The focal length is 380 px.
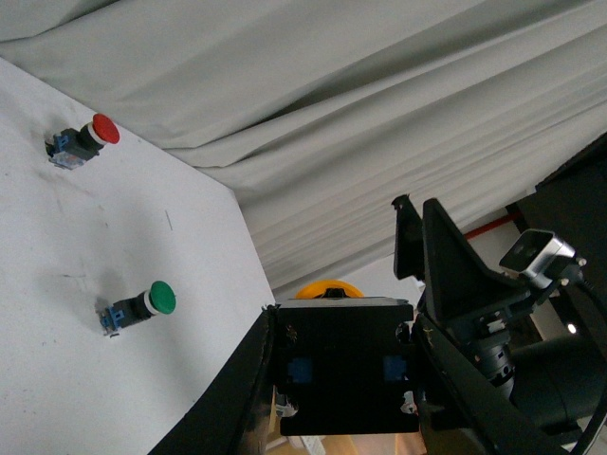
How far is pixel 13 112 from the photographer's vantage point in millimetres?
418

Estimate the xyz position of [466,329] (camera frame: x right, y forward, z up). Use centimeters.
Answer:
(9.1, 21.1, -5.4)

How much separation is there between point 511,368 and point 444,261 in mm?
79

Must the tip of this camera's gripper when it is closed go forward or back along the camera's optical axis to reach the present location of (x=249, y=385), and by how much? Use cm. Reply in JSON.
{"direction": "back", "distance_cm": 3.1}

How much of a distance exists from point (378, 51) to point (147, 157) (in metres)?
0.439

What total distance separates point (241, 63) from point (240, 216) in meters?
0.467

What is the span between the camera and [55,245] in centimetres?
39.4

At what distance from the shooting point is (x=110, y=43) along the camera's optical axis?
445 mm

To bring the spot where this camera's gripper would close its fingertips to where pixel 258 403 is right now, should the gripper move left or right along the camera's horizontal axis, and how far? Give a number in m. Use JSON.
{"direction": "left", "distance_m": 0.018}

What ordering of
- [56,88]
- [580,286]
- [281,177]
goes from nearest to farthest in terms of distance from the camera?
[580,286] < [56,88] < [281,177]

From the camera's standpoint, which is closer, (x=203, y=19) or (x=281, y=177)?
(x=203, y=19)

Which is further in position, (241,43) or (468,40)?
(468,40)

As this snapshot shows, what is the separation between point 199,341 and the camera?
0.565 meters

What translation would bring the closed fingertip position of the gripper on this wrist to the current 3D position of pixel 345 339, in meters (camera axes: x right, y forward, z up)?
(0.001, -0.015, -0.003)

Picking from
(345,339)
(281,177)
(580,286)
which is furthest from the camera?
(281,177)

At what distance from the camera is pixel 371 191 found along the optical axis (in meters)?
1.169

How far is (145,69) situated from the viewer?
503 millimetres

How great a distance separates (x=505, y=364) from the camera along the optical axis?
221 mm

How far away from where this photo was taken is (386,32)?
1.906ft

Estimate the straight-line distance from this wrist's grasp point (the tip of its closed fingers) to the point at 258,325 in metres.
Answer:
0.023

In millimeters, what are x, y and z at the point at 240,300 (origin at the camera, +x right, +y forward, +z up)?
(-128, 763, -136)

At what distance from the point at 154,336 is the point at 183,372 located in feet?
0.210

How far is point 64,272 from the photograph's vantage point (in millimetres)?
390

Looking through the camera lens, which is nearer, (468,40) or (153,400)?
(153,400)

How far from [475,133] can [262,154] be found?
62.4 cm

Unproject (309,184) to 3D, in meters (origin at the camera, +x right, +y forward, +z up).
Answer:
(0.015, 1.043, 0.133)

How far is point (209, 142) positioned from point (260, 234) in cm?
46.3
